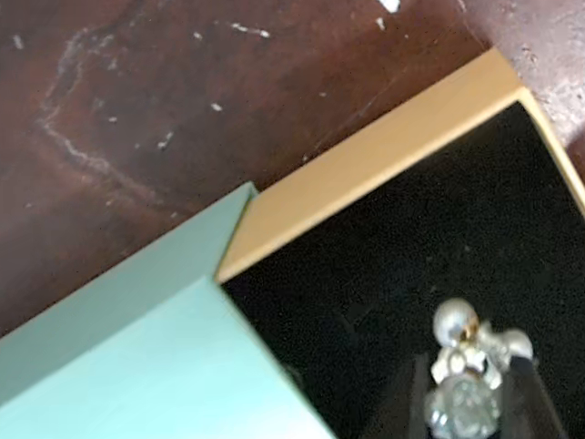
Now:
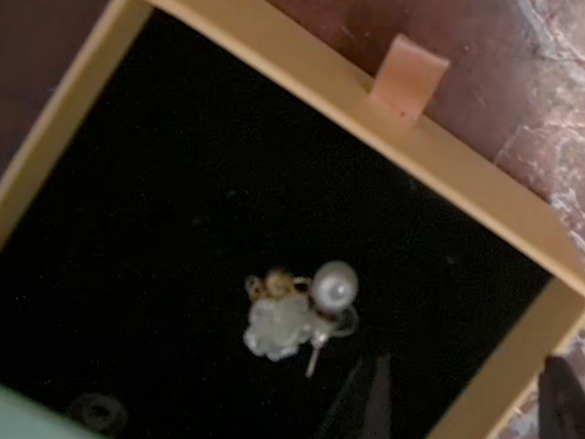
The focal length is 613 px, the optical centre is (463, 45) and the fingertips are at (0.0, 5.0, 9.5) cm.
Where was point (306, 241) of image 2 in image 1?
[497, 301]
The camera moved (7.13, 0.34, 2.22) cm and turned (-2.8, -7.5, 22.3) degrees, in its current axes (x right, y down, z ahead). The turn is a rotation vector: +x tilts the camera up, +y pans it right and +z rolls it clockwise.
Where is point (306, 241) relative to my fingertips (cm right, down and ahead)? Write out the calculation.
In image 1: (497, 301)
Lens distortion: small
With the camera's turn undone = (497, 301) rotated by (2.8, 7.5, -22.3) degrees = (666, 226)
Parallax in x = 666 - 306 = 360 px
Pixels from centre = 666 - 463 = 203 px
Depth = (focal length * move right - pixels from centre * move ahead) / parallax = (613 * 7.13 - 203 * 2.22) / 360 = (4370.69 - 450.66) / 360 = 3920.03 / 360 = 10.9 cm
Right of the camera ≈ -2.8 cm
Down from the camera ≈ 3.3 cm
From the fingertips = (right, down, depth) - fingertips = (-2.8, 3.3, 10.9) - (0.0, 5.0, 9.5) = (-2.8, -1.7, 1.4) cm
Would closing now pinch that exact spot? no
